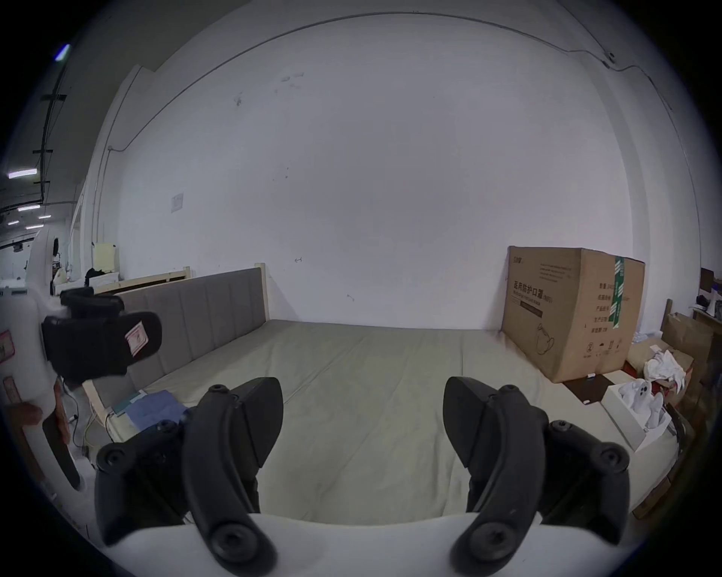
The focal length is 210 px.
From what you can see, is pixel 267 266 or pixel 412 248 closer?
pixel 412 248

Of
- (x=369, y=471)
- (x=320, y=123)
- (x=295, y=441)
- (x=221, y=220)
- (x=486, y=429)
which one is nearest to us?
(x=486, y=429)

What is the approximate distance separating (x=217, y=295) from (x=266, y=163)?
946mm

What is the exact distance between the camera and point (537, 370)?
2.077 ft

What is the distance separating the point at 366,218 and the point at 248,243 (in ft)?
2.760

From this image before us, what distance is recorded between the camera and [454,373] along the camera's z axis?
701 mm

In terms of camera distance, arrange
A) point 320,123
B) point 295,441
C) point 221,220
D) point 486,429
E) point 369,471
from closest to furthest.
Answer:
point 486,429 → point 369,471 → point 295,441 → point 320,123 → point 221,220

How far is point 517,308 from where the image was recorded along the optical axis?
3.030ft

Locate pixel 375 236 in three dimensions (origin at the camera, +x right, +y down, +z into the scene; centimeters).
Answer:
(7.9, -29.6, 117.2)

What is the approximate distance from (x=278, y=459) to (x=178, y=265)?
80.32 inches

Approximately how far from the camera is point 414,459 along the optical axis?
0.366 meters

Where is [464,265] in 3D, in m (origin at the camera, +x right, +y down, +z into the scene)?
(0.577, -0.132, 1.099)

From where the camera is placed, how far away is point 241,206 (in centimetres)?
130.7

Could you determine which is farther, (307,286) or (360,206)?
(307,286)

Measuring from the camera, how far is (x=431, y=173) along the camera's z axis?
103.8 centimetres

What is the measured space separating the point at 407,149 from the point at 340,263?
77.7cm

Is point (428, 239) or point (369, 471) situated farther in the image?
point (428, 239)

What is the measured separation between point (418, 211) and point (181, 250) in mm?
2024

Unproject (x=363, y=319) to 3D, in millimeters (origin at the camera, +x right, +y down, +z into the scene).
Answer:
(13, 183, 1273)

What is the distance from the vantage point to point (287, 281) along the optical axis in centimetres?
133.0

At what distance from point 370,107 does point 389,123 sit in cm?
18.0

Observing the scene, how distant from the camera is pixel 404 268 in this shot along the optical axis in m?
1.172

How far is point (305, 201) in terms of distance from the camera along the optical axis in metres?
1.212
